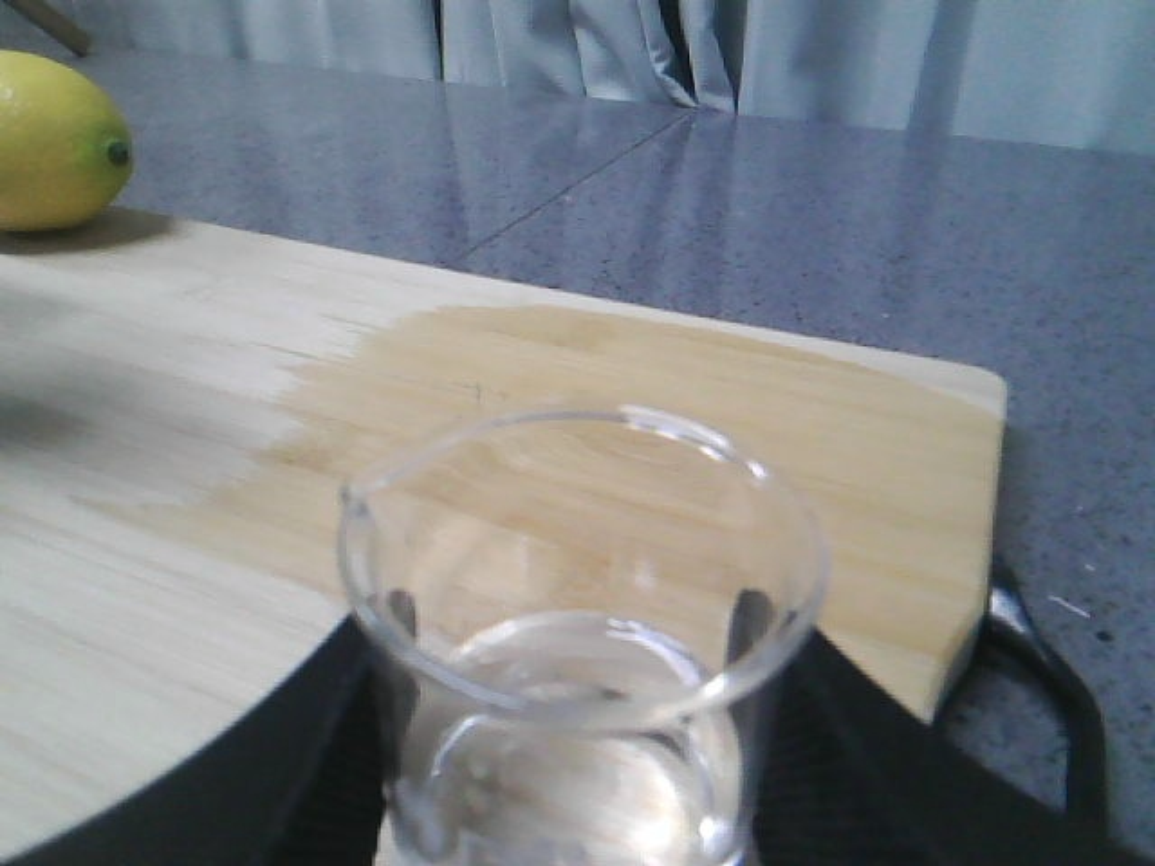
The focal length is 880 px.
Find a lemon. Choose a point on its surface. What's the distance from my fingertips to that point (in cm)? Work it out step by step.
Where the fingertips would meet: pixel (589, 653), depth ~ 11.7 cm
Lemon: pixel (65, 145), depth ~ 30.6 cm
Forward = object depth - fingertip depth = 30.6 - 11.7 = 18.9 cm
Right of the fingertips ~ -17.8 cm
Down from the fingertips ~ -12.4 cm
Distance = sqrt(forward**2 + right**2 + down**2) = sqrt(18.9**2 + (-17.8)**2 + (-12.4)**2) = 28.8 cm
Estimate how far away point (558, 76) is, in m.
0.630
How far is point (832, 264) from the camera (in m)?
0.360
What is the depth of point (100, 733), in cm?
14.0
